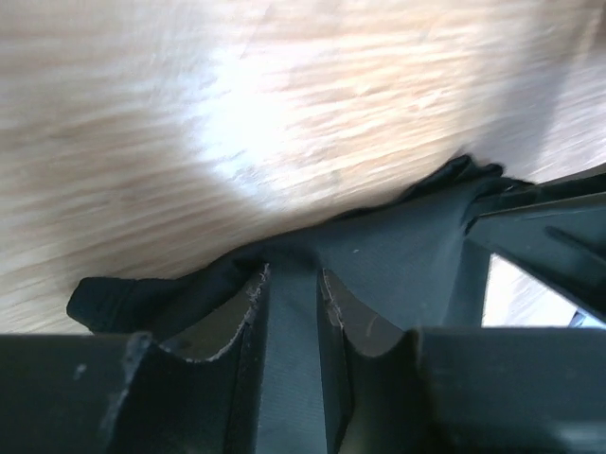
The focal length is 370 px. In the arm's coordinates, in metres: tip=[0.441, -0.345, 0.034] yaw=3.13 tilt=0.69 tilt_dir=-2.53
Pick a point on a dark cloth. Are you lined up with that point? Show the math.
Dark cloth: at (399, 253)
Going straight down, the gripper lands at: (287, 267)
Offset right in the picture ~ 0.059 m
Offset up in the picture ~ -0.009 m (measured in the arm's xy plane; from this camera angle, the point appears above the landing spot)
Picture right, in the arm's axes = (cos(yaw), sin(yaw)) = (cos(3.13), sin(3.13)) = (-1.000, 0.012)
Picture up, in the arm's axes = (-sin(yaw), cos(yaw)) = (-0.012, -1.000)
Move = offset right * picture right + offset up * picture up = 0.059 * (-1.000, 0.012) + (-0.009) * (-0.012, -1.000) = (-0.059, 0.010) m
New position = tip + move = (0.441, -0.345) + (-0.059, 0.010) = (0.382, -0.335) m
Length of the move = sqrt((-0.059)**2 + 0.010**2) = 0.060 m
Lined up (within 0.02 m)? 0.060 >= 0.02, so no
